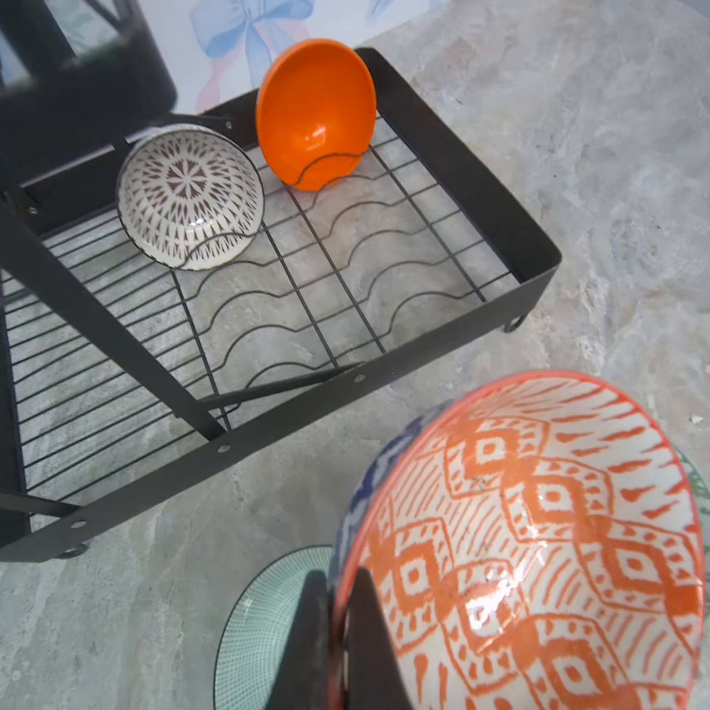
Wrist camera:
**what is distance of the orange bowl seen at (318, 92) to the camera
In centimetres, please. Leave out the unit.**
34.9

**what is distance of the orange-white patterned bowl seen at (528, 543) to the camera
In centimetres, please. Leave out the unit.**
14.2

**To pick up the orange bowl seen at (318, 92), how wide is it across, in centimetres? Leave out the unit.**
11.1

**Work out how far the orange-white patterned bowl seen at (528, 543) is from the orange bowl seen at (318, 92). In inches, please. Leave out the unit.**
14.2

